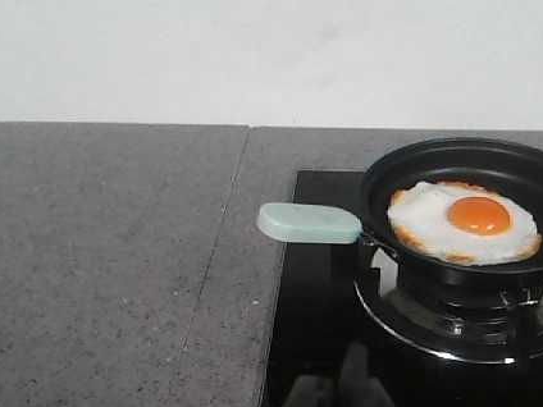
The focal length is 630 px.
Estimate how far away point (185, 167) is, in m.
0.632
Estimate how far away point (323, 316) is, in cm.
45.8
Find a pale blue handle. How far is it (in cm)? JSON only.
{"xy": [290, 223], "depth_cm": 35.0}
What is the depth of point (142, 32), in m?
0.640
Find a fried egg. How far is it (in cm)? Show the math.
Location: (459, 223)
Opposite edges: (391, 223), (534, 223)
Span in the image = 534 - 391 = 143 px
True span ≈ 9.6 cm
Depth = focal length * true span / span in the image = 630 * 9.6 / 143 = 42.3 cm
